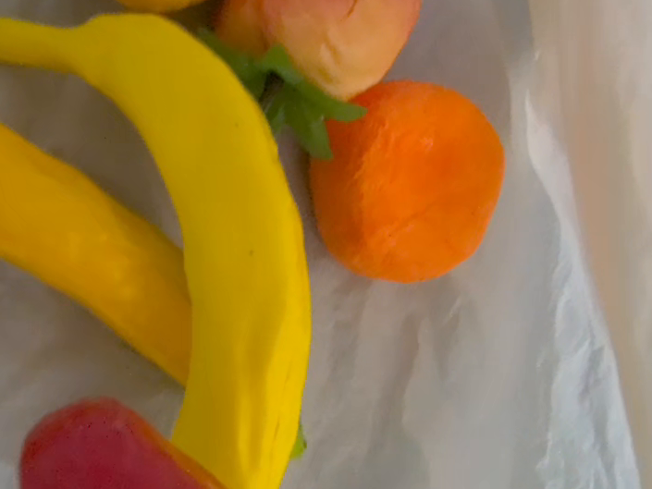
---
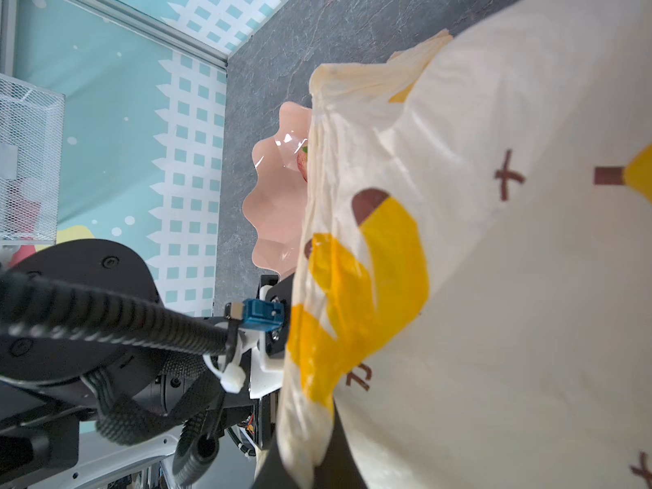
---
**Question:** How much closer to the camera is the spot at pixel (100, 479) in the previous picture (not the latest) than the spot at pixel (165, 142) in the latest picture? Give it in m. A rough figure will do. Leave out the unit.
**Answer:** 0.60

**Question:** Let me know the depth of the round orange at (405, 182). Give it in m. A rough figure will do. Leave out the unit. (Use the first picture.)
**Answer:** 0.19

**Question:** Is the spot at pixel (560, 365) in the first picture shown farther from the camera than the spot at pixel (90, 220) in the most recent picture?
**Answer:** No.

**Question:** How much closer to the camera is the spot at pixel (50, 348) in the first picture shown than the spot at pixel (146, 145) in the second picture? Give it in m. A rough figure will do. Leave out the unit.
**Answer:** 0.50

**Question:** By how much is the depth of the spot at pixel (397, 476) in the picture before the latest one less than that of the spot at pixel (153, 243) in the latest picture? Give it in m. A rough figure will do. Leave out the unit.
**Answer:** 0.46

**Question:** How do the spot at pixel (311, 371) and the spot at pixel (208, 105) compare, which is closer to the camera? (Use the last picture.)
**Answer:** spot at pixel (311, 371)

